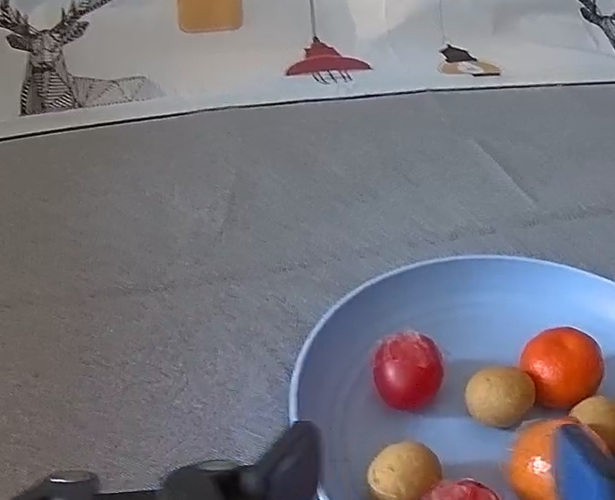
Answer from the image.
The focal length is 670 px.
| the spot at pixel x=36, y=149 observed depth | 0.47 m. |
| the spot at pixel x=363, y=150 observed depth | 0.47 m. |
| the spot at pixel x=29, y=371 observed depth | 0.29 m. |
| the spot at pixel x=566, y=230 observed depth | 0.40 m. |
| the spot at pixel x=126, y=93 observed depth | 0.54 m. |
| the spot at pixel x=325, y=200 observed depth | 0.42 m. |
